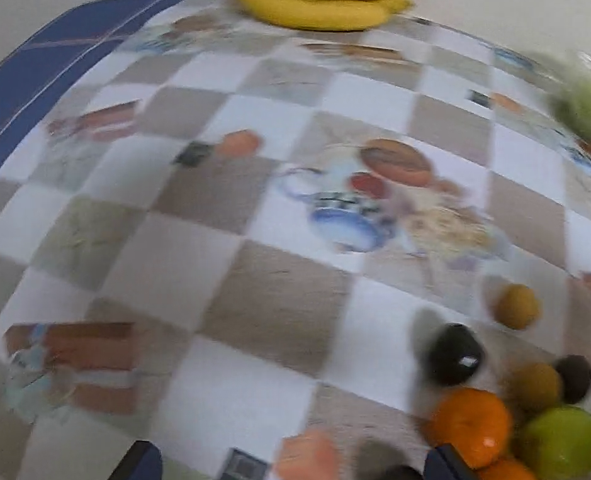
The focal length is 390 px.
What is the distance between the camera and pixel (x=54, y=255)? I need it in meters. Around 0.217m.
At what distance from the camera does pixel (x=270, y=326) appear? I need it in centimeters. I'd say 19.0cm.
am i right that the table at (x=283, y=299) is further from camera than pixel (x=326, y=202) No
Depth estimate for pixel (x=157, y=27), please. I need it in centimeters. Maybe 39.0cm.
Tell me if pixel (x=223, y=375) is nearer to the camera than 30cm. Yes
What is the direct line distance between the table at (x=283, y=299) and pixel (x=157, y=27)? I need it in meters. They're about 0.381m apart.
